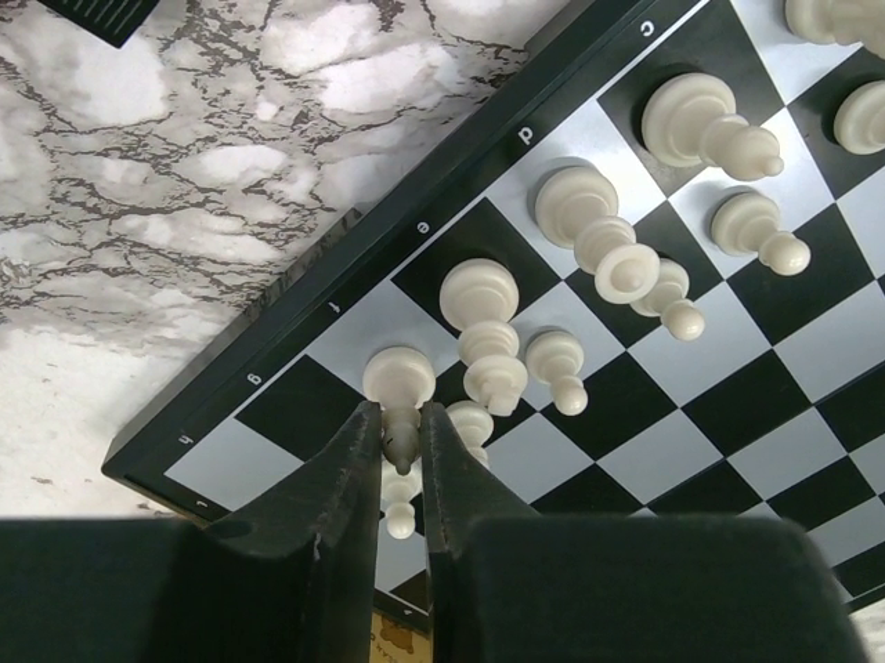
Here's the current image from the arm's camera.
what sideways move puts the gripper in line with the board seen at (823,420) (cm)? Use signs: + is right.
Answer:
13.5
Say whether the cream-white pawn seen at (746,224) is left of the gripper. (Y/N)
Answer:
N
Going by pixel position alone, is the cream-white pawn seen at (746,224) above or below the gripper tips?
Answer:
above
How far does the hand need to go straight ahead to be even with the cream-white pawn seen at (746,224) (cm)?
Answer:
3.0
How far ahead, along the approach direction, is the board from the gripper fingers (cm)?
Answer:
2.1
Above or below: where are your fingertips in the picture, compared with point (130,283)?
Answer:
below
